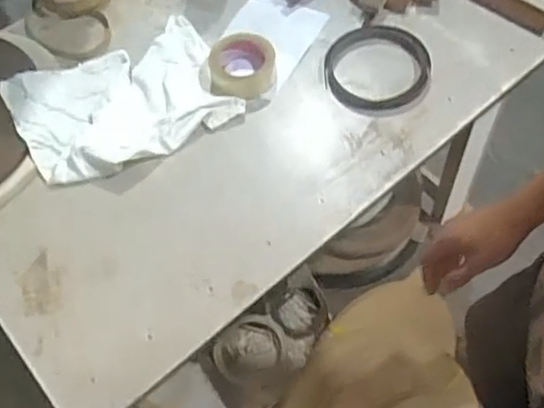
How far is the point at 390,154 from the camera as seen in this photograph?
904mm

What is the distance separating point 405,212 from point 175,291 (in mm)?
792

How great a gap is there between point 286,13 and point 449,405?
37.55 inches

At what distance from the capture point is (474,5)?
1039 millimetres

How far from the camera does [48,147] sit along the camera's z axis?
3.072 feet

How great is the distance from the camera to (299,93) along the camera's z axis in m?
0.975

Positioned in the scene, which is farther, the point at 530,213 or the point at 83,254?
the point at 83,254

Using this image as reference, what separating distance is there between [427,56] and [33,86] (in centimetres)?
63.8

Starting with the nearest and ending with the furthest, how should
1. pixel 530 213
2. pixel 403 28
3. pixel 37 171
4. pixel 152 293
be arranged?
pixel 530 213, pixel 152 293, pixel 37 171, pixel 403 28

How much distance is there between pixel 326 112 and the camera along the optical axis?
0.950 metres

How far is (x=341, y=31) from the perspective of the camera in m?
1.019

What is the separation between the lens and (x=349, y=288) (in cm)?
141.7

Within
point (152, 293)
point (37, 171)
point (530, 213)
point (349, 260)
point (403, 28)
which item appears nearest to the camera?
point (530, 213)

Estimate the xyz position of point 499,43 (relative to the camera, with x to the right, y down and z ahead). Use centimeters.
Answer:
(38.2, -27.0, 98.8)

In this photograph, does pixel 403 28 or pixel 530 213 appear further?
pixel 403 28

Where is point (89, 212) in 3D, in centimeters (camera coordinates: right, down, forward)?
(-26.2, 1.2, 88.4)

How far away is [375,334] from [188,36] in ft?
2.408

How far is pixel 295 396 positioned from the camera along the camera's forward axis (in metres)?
1.311

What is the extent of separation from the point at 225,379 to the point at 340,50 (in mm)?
751

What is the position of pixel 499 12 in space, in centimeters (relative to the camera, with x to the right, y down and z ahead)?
(39.5, -33.4, 102.7)

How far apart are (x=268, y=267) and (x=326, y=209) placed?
0.120 meters

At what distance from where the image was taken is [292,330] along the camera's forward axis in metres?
1.399
